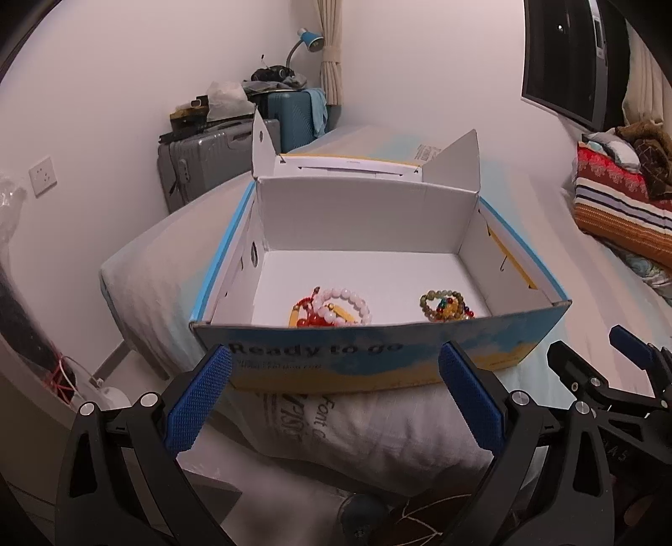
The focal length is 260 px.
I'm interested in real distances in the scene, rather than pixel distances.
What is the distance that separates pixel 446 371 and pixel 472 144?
409 millimetres

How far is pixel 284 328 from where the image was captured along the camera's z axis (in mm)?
153

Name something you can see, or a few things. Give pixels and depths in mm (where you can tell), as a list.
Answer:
- wall socket (42, 177)
- desk lamp (308, 40)
- open cardboard box (378, 353): 182 mm

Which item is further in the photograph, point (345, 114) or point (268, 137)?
point (345, 114)

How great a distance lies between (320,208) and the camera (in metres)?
0.351

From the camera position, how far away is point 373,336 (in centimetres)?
16.4

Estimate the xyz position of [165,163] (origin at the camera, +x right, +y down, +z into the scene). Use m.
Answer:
(-0.569, -0.380, 0.677)

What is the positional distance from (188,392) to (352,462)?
269 millimetres

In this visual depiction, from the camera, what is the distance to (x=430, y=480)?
22.0cm

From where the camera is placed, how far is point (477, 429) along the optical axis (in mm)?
67

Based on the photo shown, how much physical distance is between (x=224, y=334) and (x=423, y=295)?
0.857 ft

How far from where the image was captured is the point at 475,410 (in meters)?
0.071

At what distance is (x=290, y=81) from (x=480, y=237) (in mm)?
1103

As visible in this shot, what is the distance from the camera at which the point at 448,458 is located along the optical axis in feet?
0.659

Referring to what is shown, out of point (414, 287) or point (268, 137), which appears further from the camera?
point (268, 137)

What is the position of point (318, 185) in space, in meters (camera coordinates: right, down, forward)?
(-0.021, -0.120, 0.327)

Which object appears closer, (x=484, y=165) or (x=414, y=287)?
(x=414, y=287)

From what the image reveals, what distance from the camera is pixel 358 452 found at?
0.237 meters
